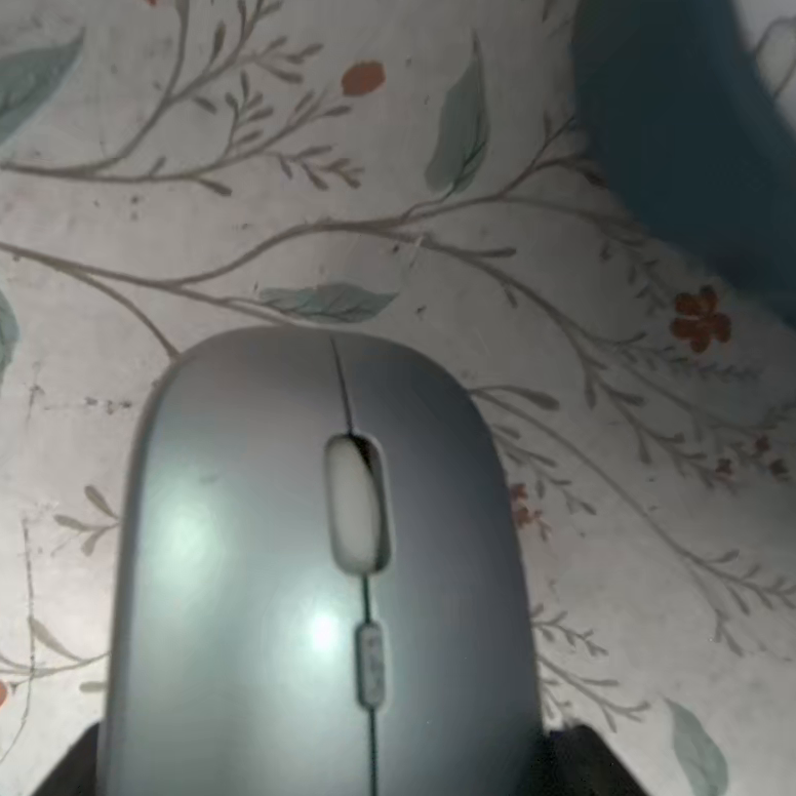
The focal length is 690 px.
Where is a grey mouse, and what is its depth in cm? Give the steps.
Position in the image: (320, 745)
Edges: (112, 661), (533, 661)
Span in the image = 533 − 112 = 421 px
Physical span ≈ 5.2 cm
Distance from the camera = focal length × physical span ÷ span in the image = 690 × 5.2 ÷ 421 = 8.5 cm
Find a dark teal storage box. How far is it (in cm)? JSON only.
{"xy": [710, 167], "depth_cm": 10.4}
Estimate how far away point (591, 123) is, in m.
0.141
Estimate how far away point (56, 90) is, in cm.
14.1
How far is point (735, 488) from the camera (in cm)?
15.8
